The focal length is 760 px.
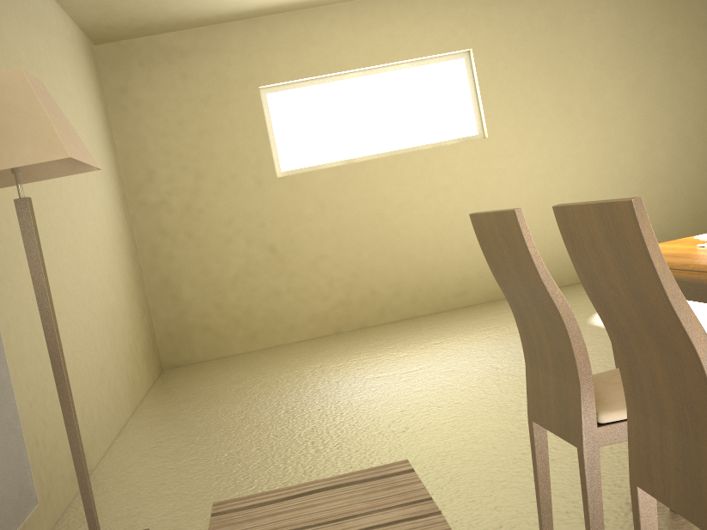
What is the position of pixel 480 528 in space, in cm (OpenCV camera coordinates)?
(41, 86, 249)

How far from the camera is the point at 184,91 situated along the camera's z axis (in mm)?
6855

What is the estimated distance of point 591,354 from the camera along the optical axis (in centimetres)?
452

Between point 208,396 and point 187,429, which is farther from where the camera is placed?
point 208,396

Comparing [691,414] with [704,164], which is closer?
[691,414]

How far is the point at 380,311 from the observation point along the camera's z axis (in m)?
7.17

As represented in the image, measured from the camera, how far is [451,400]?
4.09m

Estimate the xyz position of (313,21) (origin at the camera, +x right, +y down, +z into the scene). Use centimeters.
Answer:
(-36, -223, 697)

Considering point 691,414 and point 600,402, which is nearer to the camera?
point 691,414

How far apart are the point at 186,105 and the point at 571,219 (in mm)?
5807

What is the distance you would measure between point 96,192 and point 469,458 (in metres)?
3.61

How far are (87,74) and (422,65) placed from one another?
3.03 meters

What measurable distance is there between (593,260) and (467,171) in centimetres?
576

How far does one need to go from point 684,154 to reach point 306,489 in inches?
230

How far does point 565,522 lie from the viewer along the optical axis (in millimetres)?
2421

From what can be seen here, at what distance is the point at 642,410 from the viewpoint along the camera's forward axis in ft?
5.30

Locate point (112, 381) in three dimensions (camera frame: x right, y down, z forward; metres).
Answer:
(-1.55, 0.75, 4.85)

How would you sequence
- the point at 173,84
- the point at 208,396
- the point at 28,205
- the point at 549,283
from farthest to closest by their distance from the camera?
the point at 173,84 > the point at 208,396 > the point at 28,205 > the point at 549,283

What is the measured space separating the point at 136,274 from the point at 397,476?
407 centimetres

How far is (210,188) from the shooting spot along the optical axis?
692 cm

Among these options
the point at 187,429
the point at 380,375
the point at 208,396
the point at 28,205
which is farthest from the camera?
the point at 208,396

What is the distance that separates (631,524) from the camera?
7.65 ft

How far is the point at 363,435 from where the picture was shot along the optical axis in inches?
148
